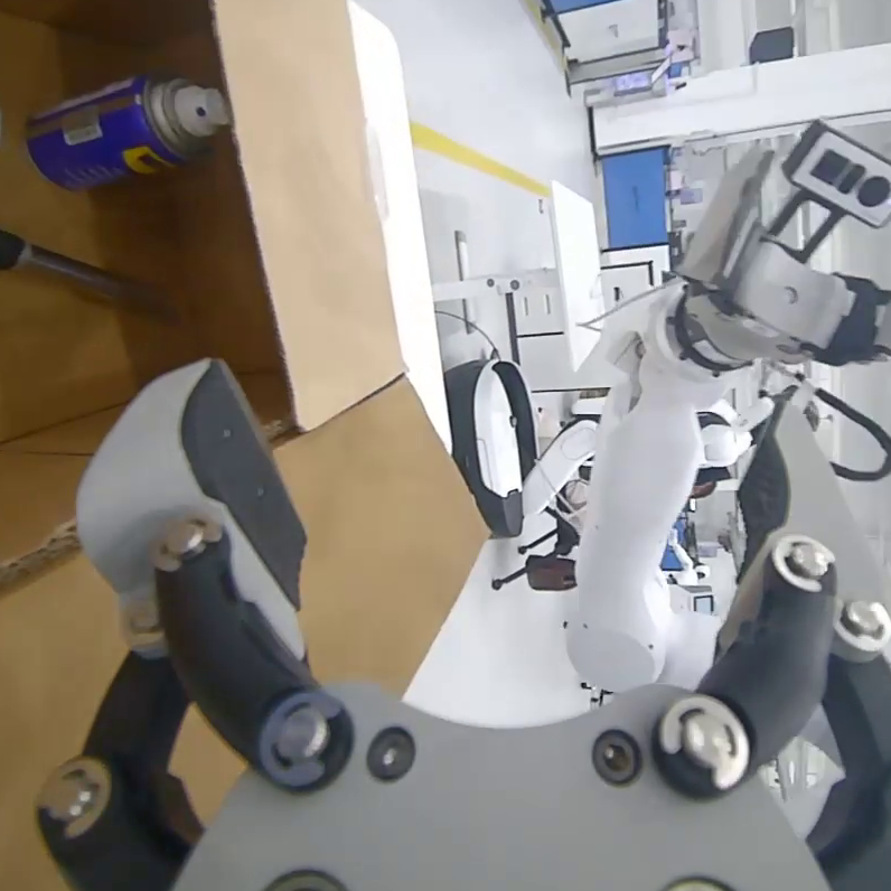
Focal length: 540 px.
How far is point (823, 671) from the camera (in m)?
0.069
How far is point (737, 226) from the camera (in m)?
0.225
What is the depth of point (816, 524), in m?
0.089
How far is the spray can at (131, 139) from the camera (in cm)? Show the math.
Real size ≈ 4.1 cm
Opposite edges: (116, 83), (141, 173)
Size in pixels = √((141 - 116)² + (173 - 83)²) = 93 px
Distance from the camera = focal length × real size / size in pixels = 540 × 4.1 / 93 = 23.8 cm
